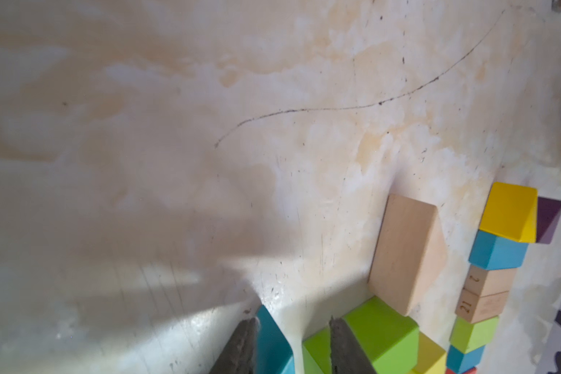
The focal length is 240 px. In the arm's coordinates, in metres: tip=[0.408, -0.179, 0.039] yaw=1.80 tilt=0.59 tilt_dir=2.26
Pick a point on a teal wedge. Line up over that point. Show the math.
Teal wedge: pixel (274, 364)
Going straight down, the gripper lands at: (275, 316)
Error right in the image: about -0.006 m
Error up in the image: about -0.009 m
Image right, in the arm's axes = (cos(yaw), sin(yaw)) = (cos(1.80), sin(1.80)) = (-0.227, 0.974)
Image up, in the arm's axes = (-sin(yaw), cos(yaw)) = (-0.974, -0.227)
Move = error right * image right + error up * image up = -0.006 * (-0.227, 0.974) + (-0.009) * (-0.974, -0.227) = (0.010, -0.004) m
Target = tip + move = (0.408, -0.179) + (0.010, -0.004) = (0.418, -0.183) m
Distance to move = sqrt(0.010^2 + (-0.004)^2) = 0.011 m
Lined up already (within 0.02 m)? 0.011 < 0.02, so yes
